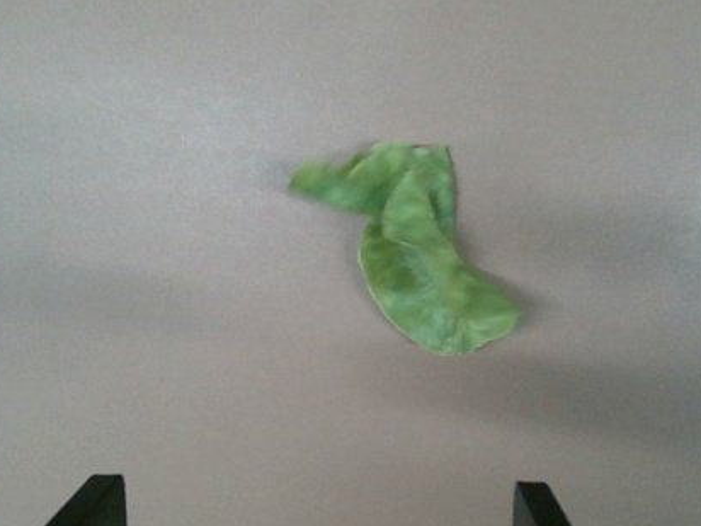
- distance camera the lettuce at <416, 249>
Give it in centimetres. Just the number.
= 34.0
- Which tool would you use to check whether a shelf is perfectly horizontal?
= A spirit level
- Estimate the camera's range to the spot at <649, 14>. Give it in centimetres. Just the number.
= 33.2
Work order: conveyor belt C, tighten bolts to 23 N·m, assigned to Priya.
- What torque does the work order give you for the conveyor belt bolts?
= The work order says to tighten the bolts to 23 N·m.
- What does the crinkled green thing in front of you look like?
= It looks like a piece of leafy green, probably a lettuce leaf.
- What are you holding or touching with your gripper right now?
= I'm not holding anything; there is nothing between my two black fingers.
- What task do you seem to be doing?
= Probably reaching to pick up a leaf
